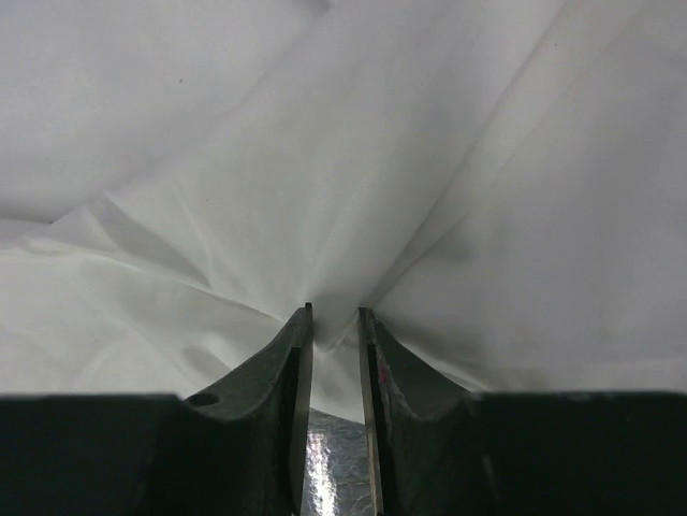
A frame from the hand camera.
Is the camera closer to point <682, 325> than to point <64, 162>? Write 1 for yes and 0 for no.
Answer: 1
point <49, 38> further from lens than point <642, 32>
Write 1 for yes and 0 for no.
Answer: 1
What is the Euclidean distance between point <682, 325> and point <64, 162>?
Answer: ~228mm
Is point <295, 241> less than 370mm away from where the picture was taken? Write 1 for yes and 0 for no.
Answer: 1
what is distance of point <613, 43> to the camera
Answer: ~116mm
